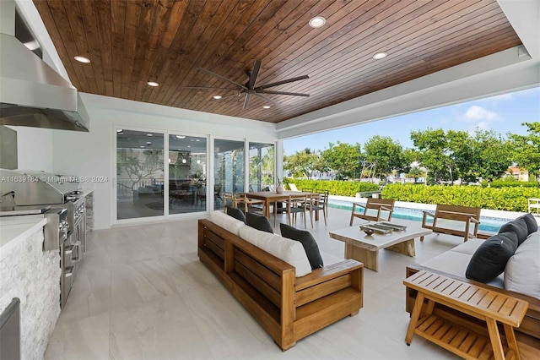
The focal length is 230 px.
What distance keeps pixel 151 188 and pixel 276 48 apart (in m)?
4.70

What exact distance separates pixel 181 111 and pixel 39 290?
5332 millimetres

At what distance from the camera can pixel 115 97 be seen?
5.25 metres

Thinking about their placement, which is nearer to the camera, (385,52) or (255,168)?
(385,52)

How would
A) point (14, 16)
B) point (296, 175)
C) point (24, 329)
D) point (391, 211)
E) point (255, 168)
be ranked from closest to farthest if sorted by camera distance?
point (24, 329) < point (14, 16) < point (391, 211) < point (255, 168) < point (296, 175)

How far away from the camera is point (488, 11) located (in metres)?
2.44

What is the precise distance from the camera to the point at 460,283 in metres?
1.70

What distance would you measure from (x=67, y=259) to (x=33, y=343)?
1040mm

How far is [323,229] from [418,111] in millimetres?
3160

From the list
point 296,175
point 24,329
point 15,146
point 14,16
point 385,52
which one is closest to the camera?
point 24,329

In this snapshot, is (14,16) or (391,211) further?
(391,211)

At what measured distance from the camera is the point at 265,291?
6.43 ft

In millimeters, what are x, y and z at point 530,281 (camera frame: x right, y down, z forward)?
(1759, 687, 1569)

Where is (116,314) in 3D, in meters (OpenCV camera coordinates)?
(-1.39, 1.21, 2.09)

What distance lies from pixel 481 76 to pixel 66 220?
5800 millimetres

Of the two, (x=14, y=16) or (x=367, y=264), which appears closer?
(x=14, y=16)

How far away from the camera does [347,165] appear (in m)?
15.6

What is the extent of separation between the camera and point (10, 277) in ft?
3.89

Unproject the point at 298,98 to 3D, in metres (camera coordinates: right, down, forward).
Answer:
(0.65, -1.88, 5.37)

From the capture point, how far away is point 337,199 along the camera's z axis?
12.1 meters

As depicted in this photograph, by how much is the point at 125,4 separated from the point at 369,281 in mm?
3912

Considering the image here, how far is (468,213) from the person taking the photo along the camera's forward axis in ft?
12.5

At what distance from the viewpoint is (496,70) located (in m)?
3.40
